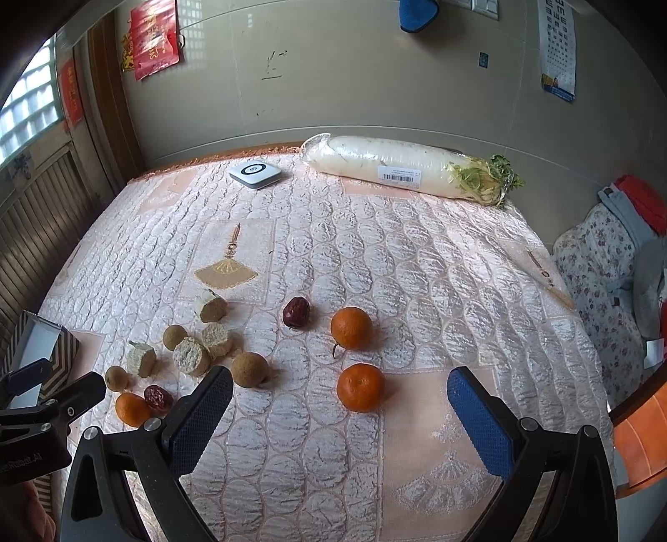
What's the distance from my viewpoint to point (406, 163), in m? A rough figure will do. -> Roughly 0.30 meters from the viewpoint.
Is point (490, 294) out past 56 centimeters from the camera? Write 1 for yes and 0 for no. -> 0
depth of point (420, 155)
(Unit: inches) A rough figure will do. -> It's about 12 inches away.
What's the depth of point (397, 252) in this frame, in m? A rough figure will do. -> Maybe 0.27 meters.
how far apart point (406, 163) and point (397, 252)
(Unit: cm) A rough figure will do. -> That's roughly 14 centimeters.
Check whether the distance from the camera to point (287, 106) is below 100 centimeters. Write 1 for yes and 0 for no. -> 1
